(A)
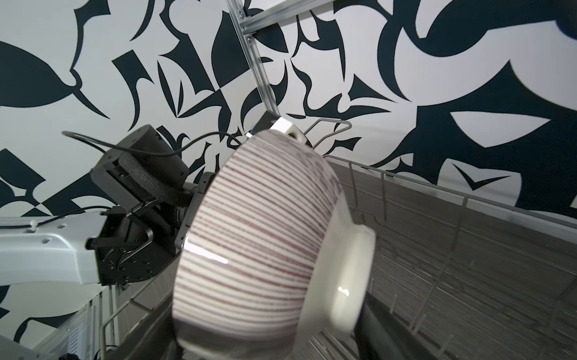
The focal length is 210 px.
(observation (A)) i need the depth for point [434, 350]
~317 millimeters.

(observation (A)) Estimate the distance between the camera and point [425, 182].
~514 millimeters.

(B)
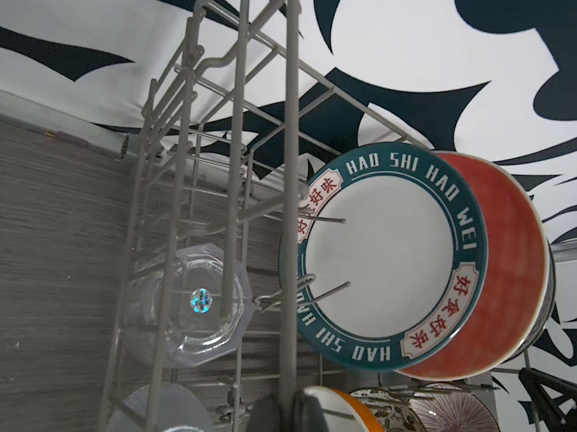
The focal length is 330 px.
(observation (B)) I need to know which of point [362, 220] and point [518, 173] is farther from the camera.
Point [518, 173].

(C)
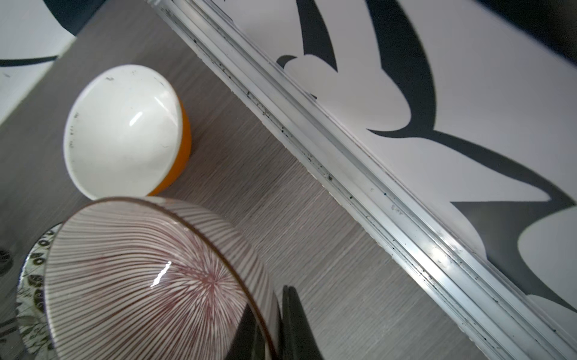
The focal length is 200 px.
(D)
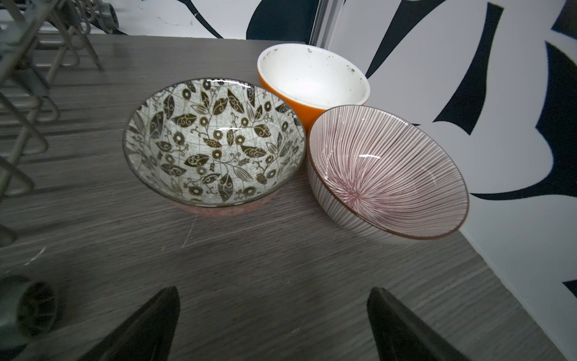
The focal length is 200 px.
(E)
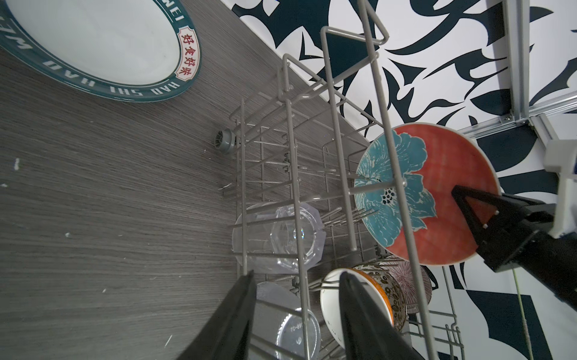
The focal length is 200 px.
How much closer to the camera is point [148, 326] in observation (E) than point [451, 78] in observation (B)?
87 millimeters.

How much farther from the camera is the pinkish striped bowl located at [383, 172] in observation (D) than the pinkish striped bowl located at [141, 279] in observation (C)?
71 millimeters.

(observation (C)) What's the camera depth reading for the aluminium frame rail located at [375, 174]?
~229 millimeters.

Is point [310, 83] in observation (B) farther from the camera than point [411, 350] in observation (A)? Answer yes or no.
Yes.

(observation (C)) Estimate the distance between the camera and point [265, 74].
~251 millimeters.

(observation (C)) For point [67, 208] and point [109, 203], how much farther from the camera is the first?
~161 millimeters.

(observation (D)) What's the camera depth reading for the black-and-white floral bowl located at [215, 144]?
~186 millimeters.

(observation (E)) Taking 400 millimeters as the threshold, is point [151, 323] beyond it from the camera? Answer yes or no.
No.

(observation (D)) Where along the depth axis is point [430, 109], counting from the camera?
~265 millimeters.

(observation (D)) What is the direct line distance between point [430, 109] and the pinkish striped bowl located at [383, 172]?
~156 millimeters.

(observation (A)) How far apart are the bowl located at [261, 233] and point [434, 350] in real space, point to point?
~388 millimeters.

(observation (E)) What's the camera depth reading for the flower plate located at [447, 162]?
~319 millimeters.

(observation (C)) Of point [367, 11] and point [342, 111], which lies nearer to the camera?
Point [367, 11].

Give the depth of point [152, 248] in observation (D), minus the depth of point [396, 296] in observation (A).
-234 millimeters.

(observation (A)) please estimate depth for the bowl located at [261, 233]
~69 millimeters.

